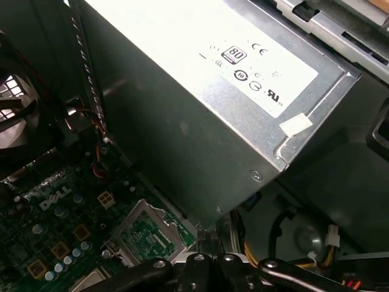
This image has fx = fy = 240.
From this vantage point, how far off is point <92, 137>? No need to be exact.
Answer:
around 220 mm
Find the distance between the power supply at <200, 103> and point <121, 81>. No need to be exact.
Answer:
around 67 mm
What's the distance to the power supply at <200, 103> from the camera position? No need to be exact.
Answer:
around 99 mm
Judging from the image, how far is point <217, 280> from point <60, 193>? No need to be exact.
Answer:
around 158 mm
What depth does the camera see point <217, 280> at? No need to be exact.
Answer:
around 110 mm
What depth does the camera see point <210, 252> at? No need to be exact.
Answer:
around 127 mm
What distance separates point <104, 31> from the camera? No need to be exact.
Answer:
around 120 mm
